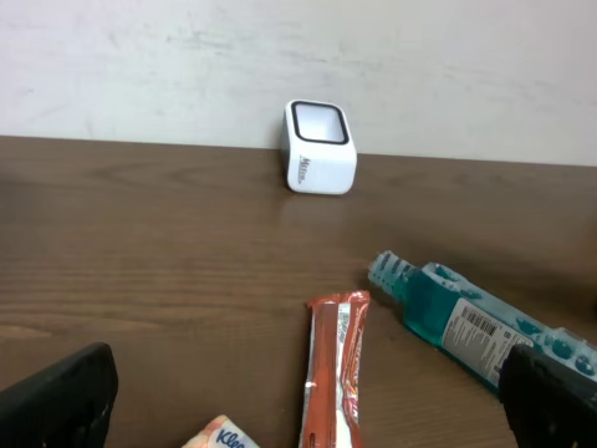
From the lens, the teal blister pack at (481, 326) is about 0.294 m away.
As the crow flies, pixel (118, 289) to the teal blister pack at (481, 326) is 0.289 m.
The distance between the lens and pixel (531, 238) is 0.536 m.
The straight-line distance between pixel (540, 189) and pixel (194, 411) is 0.681 m.
